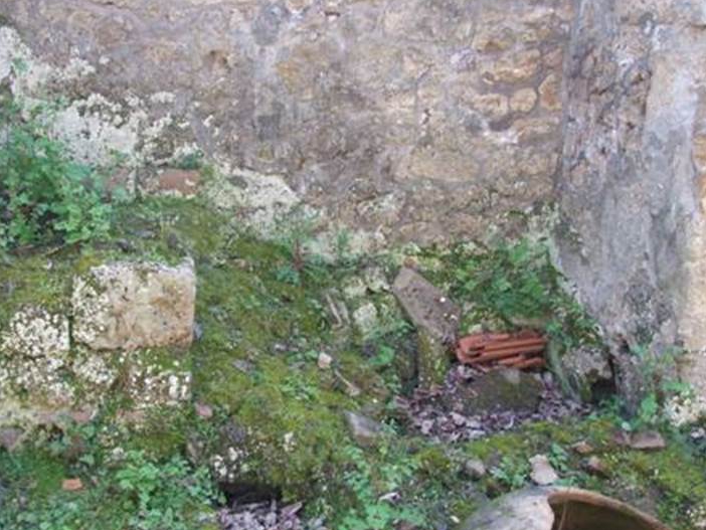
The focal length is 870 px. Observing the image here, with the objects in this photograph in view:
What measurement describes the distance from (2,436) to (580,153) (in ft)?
10.00

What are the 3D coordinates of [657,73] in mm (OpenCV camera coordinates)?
(1297, -816, 3815)

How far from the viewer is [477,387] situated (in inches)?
172

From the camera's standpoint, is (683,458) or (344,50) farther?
(344,50)

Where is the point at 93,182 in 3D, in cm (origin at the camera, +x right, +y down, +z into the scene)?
(-119, -38, 393)

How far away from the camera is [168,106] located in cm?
435

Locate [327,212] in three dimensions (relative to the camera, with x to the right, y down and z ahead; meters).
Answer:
(-0.14, -0.28, 4.59)

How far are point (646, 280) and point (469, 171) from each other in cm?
114

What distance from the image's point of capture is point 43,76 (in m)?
4.18

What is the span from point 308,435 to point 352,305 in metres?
1.07

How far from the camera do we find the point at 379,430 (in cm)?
371

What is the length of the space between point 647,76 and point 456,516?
2053 millimetres

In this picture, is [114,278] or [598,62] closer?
[114,278]

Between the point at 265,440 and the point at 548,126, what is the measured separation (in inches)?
91.7

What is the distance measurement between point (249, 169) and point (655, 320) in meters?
2.08

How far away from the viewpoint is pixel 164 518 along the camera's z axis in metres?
3.20

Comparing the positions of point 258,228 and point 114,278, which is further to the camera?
point 258,228

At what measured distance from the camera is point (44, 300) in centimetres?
333

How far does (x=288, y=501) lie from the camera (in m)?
3.50

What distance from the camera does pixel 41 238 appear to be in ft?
11.7

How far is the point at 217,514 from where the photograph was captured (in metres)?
3.35
